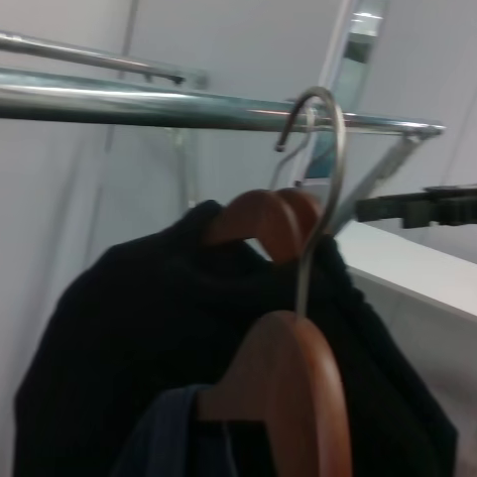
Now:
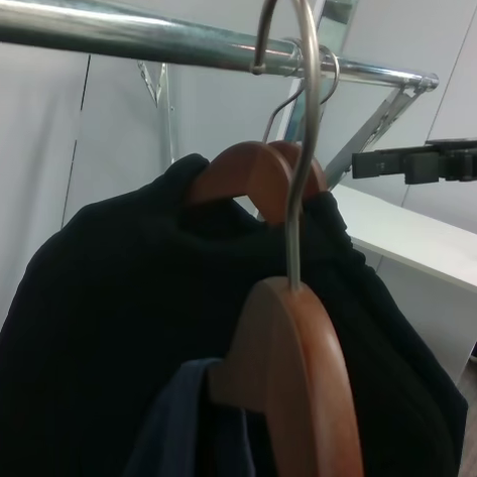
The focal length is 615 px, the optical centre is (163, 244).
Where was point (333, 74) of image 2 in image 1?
[334, 129]
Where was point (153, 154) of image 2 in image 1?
[173, 194]
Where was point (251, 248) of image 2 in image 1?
[259, 286]
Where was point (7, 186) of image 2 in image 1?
[35, 225]
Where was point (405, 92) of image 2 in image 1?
[410, 139]
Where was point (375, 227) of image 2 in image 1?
[392, 265]
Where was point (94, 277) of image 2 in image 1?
[117, 312]
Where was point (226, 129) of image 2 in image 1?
[242, 172]
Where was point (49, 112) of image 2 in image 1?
[76, 156]
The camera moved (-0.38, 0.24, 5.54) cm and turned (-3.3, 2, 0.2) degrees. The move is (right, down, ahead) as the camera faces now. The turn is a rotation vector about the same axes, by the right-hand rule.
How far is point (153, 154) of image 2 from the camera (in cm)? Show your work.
Match in image 1: (173, 194)
Lens distortion: small
Corrected for the turn = (173, 194) rotated by (3.3, -2, -0.2) degrees = (151, 158)
Parallax in y = 158 − 154 = 4 px, too small to triangulate
Depth ≈ 114.1 cm
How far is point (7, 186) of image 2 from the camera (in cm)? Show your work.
Match in image 1: (35, 225)
Lens distortion: small
Corrected for the turn = (35, 225) rotated by (3.3, -2, -0.2) degrees = (12, 190)
Parallax in x = 12 − 7 = 5 px, too small to triangulate
Depth ≈ 115.5 cm
